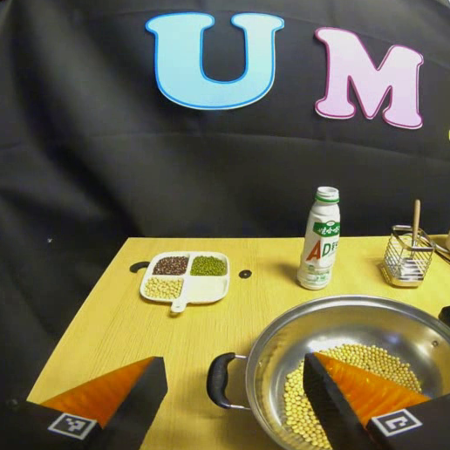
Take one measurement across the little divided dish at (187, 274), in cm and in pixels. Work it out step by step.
True size ≈ 15.8 cm
Opposite edges: (141, 282), (228, 282)
Size in the image = 228 - 141 = 87 px
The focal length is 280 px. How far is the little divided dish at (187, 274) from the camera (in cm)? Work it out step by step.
Distance from the camera = focal length · true size / size in the image = 280 · 15.8 / 87 = 50.9 cm
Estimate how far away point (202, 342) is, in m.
0.37
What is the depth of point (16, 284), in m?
0.67
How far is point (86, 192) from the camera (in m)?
0.64
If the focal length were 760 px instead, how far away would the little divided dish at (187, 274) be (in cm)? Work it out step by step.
Distance from the camera = focal length · true size / size in the image = 760 · 15.8 / 87 = 138.0 cm
